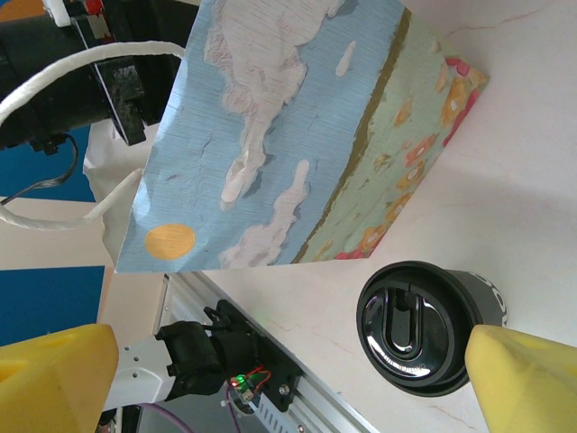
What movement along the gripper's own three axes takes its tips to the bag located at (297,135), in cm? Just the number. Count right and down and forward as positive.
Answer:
[0.4, -2.0, 14.1]
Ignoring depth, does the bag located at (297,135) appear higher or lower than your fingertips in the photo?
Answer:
higher
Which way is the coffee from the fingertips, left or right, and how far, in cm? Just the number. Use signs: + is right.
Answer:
8.1
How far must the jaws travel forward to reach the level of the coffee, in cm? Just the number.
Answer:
9.9
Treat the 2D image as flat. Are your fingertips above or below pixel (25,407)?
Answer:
above
